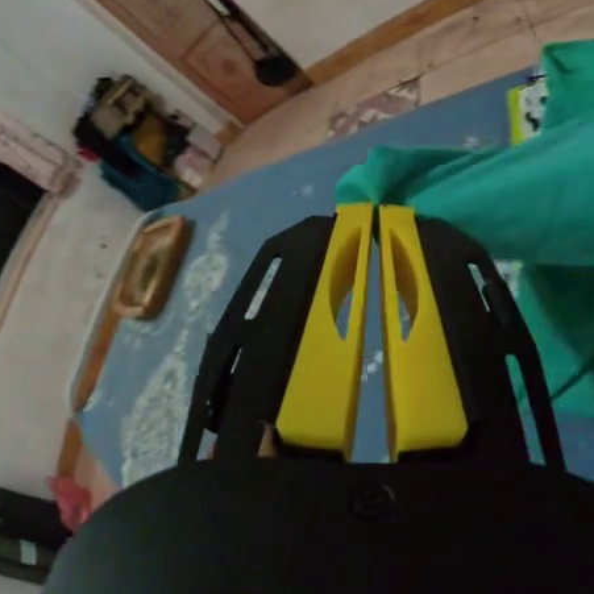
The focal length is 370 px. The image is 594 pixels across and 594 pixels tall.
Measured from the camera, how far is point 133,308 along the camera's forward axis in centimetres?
100.8

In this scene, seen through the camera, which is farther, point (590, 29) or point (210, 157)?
point (210, 157)

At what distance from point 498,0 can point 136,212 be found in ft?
10.474

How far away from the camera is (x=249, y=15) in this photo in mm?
1777

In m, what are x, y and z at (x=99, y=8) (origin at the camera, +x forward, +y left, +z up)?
(1.955, 1.556, 1.938)

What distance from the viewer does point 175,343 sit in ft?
2.757

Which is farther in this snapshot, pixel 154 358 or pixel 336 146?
pixel 154 358

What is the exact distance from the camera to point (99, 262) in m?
2.935

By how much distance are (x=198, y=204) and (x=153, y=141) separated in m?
1.963

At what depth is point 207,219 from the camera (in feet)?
3.270

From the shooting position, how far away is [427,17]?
1448 mm

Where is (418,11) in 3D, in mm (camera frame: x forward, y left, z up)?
(1437, -585, 1451)

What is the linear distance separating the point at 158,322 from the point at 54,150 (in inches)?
102.67

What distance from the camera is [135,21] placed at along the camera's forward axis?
79.82 inches

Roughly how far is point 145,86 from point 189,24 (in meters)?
0.727

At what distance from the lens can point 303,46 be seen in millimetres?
1897

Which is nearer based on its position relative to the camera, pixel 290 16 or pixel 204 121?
pixel 290 16

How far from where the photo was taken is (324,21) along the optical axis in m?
1.695

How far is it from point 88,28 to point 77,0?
0.787 feet

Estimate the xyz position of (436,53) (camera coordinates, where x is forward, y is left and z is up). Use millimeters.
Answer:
(1340, -614, 1094)

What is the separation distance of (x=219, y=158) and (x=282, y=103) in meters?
0.768

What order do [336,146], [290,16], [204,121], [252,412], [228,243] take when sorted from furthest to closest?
[204,121] > [290,16] > [228,243] > [336,146] > [252,412]

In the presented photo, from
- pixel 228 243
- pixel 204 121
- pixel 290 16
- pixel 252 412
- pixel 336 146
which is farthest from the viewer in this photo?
pixel 204 121
